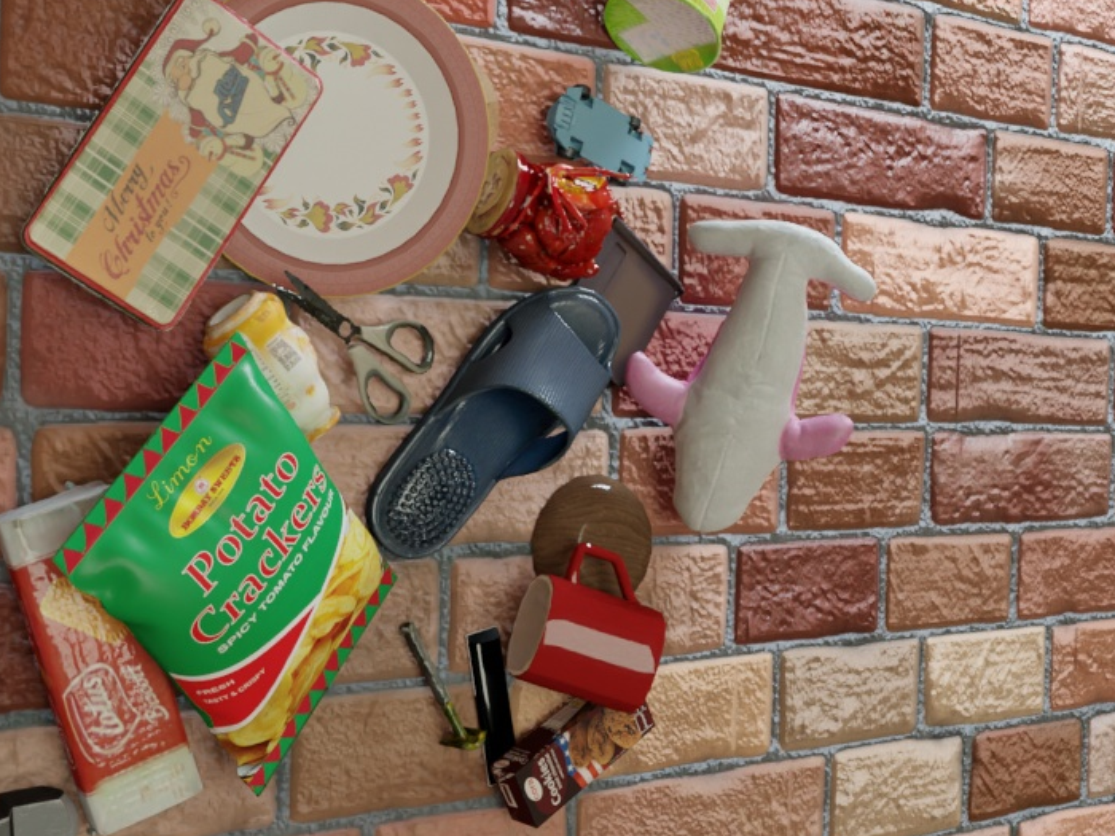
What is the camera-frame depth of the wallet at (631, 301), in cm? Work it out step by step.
Opposite edges: (616, 217), (623, 385)
Real size across the line of sight ~ 13.8 cm
Size in pixels = sqrt((623 - 616)**2 + (385 - 217)**2) = 168 px
Focal length ~ 1460 px
Depth = focal length * real size / size in pixels = 1460 * 13.8 / 168 = 119.9 cm
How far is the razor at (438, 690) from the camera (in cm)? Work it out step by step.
Opposite edges: (399, 625), (477, 748)
Real size across the line of sight ~ 11.0 cm
Size in pixels = sqrt((477 - 399)**2 + (748 - 625)**2) = 146 px
Depth = focal length * real size / size in pixels = 1460 * 11.0 / 146 = 110.0 cm
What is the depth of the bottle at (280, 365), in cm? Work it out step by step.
Opposite edges: (213, 314), (340, 418)
Real size across the line of sight ~ 11.4 cm
Size in pixels = sqrt((340 - 213)**2 + (418 - 314)**2) = 164 px
Depth = focal length * real size / size in pixels = 1460 * 11.4 / 164 = 101.5 cm
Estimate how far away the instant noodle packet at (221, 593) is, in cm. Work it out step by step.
Opposite edges: (232, 339), (258, 791)
Real size across the line of sight ~ 30.1 cm
Size in pixels = sqrt((258 - 232)**2 + (791 - 339)**2) = 453 px
Depth = focal length * real size / size in pixels = 1460 * 30.1 / 453 = 97.0 cm
